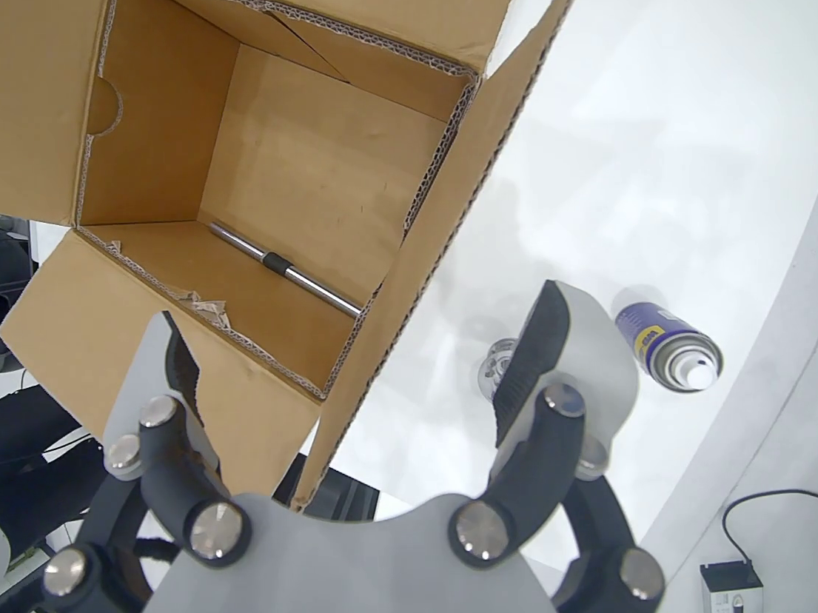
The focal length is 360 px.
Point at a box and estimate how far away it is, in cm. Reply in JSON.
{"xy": [318, 125], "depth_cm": 38.2}
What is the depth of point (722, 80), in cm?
24.8
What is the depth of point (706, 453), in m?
0.83
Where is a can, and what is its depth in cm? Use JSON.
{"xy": [671, 345], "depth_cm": 22.4}
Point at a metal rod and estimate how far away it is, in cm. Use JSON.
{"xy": [284, 267], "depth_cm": 41.3}
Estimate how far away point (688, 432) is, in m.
0.31
